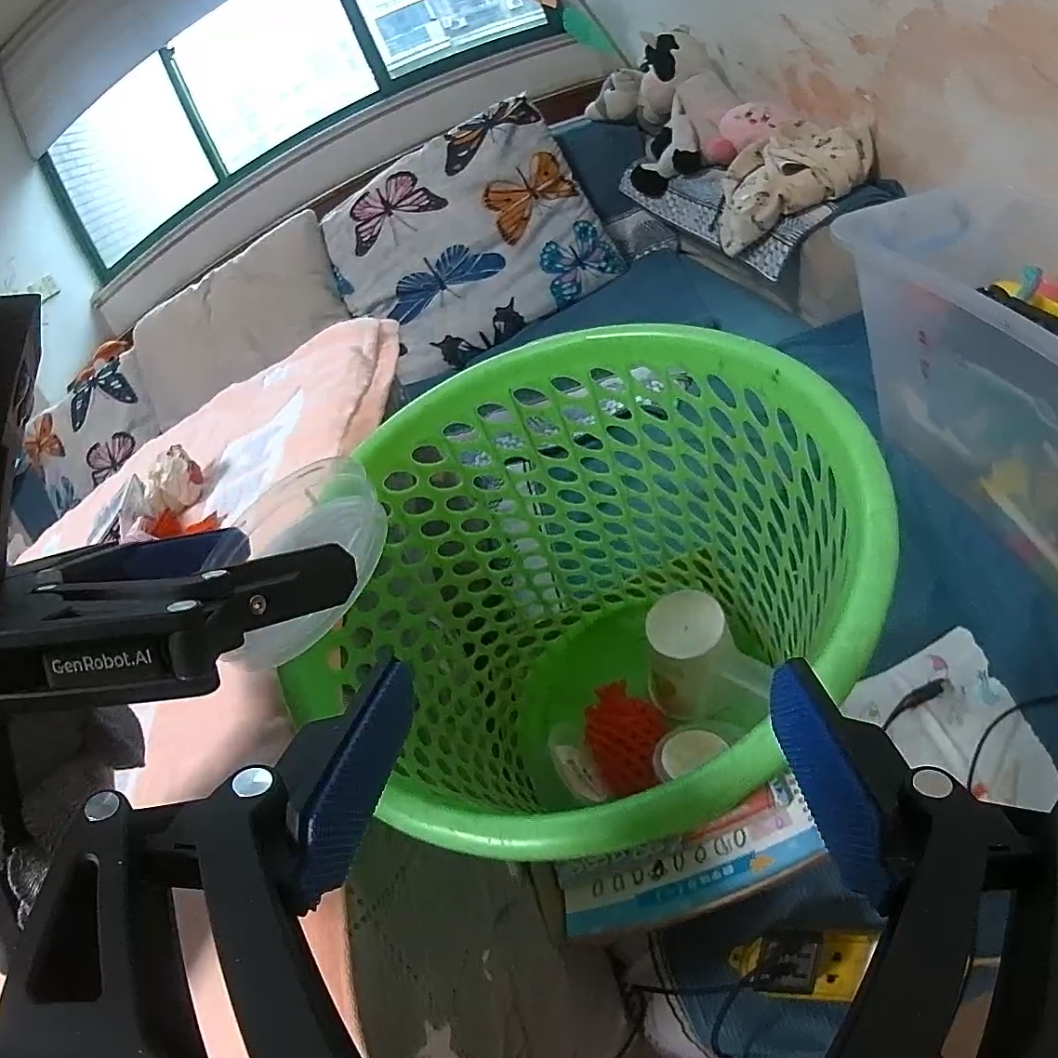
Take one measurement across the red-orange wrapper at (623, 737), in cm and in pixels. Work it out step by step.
Real size ~ 5.8 cm
Endpoints: (590, 753), (666, 718)
Size in pixels = sqrt((666 - 590)**2 + (753 - 718)**2) = 84 px
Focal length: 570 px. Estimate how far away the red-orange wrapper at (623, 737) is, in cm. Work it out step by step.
Distance from the camera = focal length * real size / size in pixels = 570 * 5.8 / 84 = 39.4 cm
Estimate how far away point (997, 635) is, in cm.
39.6
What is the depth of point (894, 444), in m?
0.582
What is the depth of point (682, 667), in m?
0.350
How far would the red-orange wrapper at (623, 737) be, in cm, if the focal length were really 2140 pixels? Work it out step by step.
Distance from the camera = focal length * real size / size in pixels = 2140 * 5.8 / 84 = 147.8 cm
